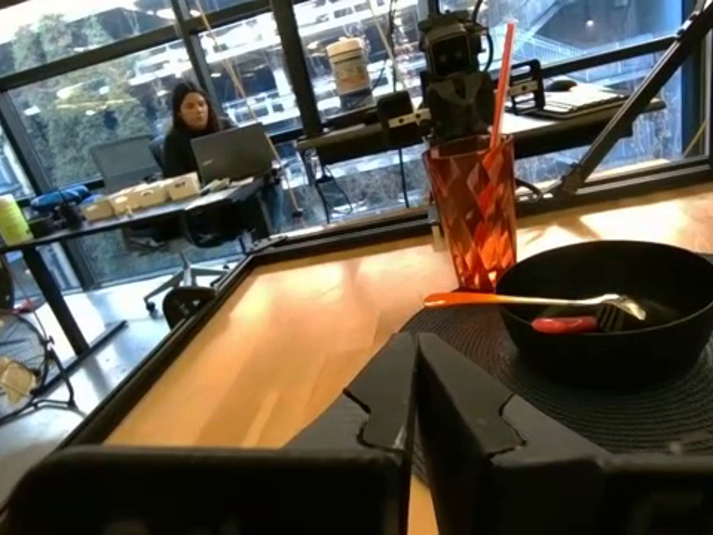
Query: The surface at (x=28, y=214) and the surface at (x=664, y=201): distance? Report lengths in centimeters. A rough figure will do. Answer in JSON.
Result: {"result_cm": 278}
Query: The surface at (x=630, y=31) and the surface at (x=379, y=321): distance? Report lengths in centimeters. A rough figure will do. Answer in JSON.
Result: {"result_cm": 330}
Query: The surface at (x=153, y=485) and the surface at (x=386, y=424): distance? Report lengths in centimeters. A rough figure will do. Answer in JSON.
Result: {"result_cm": 4}
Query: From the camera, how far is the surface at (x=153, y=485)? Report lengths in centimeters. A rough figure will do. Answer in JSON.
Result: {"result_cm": 3}
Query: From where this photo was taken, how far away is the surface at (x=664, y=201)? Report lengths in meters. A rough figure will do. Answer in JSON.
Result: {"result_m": 0.65}
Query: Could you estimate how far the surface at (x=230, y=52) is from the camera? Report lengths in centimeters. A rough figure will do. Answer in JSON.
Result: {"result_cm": 323}
